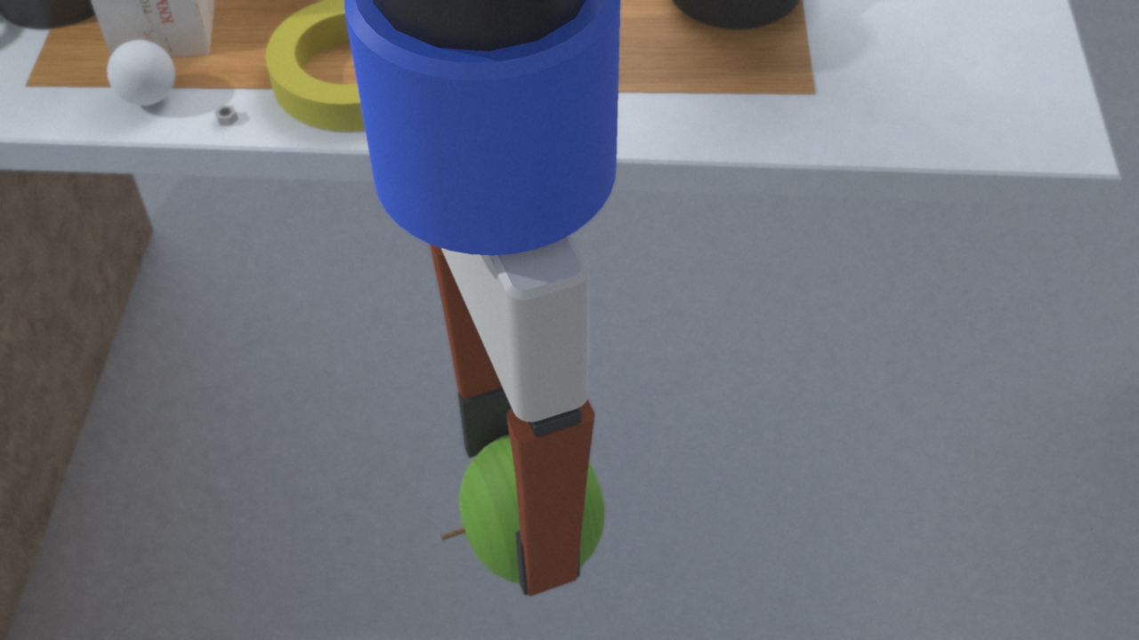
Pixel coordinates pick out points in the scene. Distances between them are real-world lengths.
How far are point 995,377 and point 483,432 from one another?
1508mm

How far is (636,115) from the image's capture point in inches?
34.54

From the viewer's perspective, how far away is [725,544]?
173.5cm

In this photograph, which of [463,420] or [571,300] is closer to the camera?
[571,300]

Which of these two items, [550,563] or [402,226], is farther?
[550,563]

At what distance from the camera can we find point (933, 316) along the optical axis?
1980 mm

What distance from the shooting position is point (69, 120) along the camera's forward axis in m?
0.880

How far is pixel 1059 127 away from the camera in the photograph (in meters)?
0.865

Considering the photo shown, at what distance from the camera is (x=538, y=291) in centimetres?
36.5

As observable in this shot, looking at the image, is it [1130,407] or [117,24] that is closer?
[117,24]

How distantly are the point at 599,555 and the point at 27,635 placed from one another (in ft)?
2.401

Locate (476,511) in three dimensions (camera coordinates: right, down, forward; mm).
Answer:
(-37, 76, 520)

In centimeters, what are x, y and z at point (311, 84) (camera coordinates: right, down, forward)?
(-16.9, -15.4, 86.2)

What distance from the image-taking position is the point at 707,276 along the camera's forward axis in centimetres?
203.5

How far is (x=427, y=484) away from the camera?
70.85 inches

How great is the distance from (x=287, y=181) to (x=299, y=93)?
1.357 metres

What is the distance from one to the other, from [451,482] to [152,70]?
102.4 cm

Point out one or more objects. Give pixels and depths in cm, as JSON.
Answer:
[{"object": "ball", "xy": [141, 72], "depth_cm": 85.6}]
